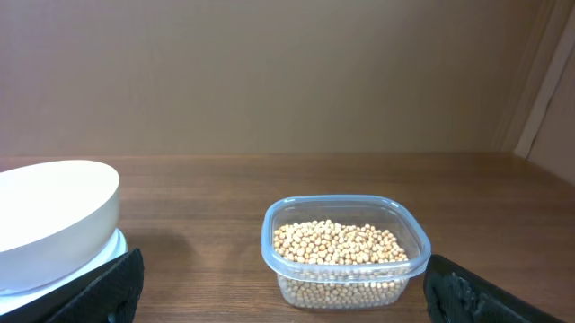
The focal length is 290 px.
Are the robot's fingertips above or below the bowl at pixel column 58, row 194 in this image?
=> Below.
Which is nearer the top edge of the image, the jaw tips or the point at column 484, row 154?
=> The point at column 484, row 154.
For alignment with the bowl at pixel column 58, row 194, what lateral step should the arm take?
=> 28.0cm left.
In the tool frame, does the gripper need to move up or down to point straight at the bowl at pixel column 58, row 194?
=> Down.
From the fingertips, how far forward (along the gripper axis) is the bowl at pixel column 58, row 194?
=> Approximately 23.3cm.
